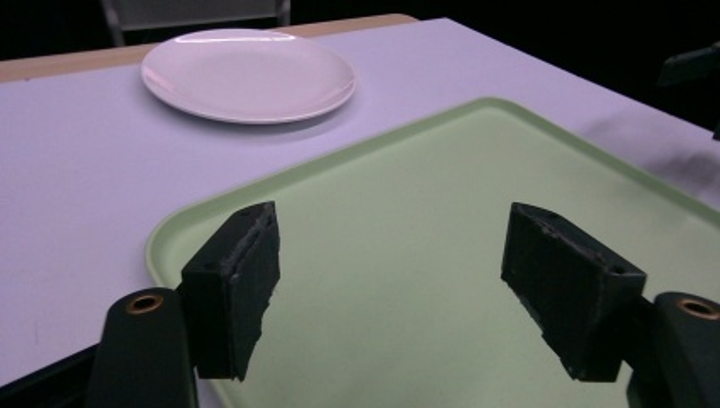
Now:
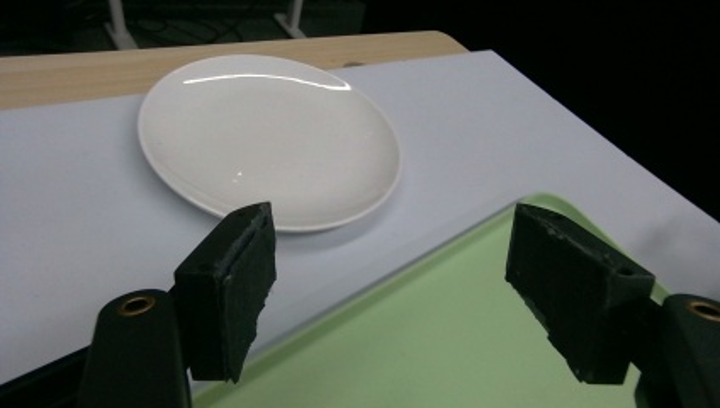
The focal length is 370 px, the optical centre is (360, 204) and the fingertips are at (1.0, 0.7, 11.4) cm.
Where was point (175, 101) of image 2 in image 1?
[170, 58]
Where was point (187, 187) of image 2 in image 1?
[184, 103]
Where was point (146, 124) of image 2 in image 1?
[149, 74]
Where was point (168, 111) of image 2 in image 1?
[165, 64]
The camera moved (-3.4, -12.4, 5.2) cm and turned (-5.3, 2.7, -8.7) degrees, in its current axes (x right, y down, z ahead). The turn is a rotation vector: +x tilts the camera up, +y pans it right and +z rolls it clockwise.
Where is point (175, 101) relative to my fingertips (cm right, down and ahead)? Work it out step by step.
Match in image 1: (170, 58)
Lens distortion: small
With the camera's turn undone = (170, 58) rotated by (5.3, -2.7, 8.7) degrees = (167, -18)
Disparity in y = -18 - 101 = -119 px
Pixels from centre = -18 - 204 = -222 px
Depth = (focal length * move down - pixels from centre * move ahead) / disparity = (370 * (-12.4) - (-222) * 5.2) / (-119) = (-4588 - (-1154.4)) / (-119) = -3433.6 / (-119) = 28.9 cm
Right of the camera = (x - centre x) * depth / focal length = (175 - 360) * 28.9 / 370 = -14.4 cm
Down from the camera = (y - centre y) * depth / focal length = (101 - 204) * 28.9 / 370 = -8.0 cm
From the fingertips = (right, down, depth) - fingertips = (-14.4, -8.0, 28.9) - (1.0, 0.7, 11.4) = (-15.4, -8.7, 17.5) cm
Between the fingers? no
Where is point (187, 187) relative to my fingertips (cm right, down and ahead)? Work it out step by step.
Match in image 1: (184, 103)
Lens distortion: small
With the camera's turn undone = (184, 103) rotated by (5.3, -2.7, 8.7) degrees = (177, 34)
Disparity in y = 34 - 187 = -153 px
Pixels from centre = 34 - 204 = -170 px
Depth = (focal length * move down - pixels from centre * move ahead) / disparity = (370 * (-12.4) - (-170) * 5.2) / (-153) = (-4588 - (-884)) / (-153) = -3704 / (-153) = 24.2 cm
Right of the camera = (x - centre x) * depth / focal length = (187 - 360) * 24.2 / 370 = -11.3 cm
Down from the camera = (y - centre y) * depth / focal length = (187 - 204) * 24.2 / 370 = -1.1 cm
From the fingertips = (right, down, depth) - fingertips = (-11.3, -1.1, 24.2) - (1.0, 0.7, 11.4) = (-12.3, -1.8, 12.8) cm
Between the fingers? no
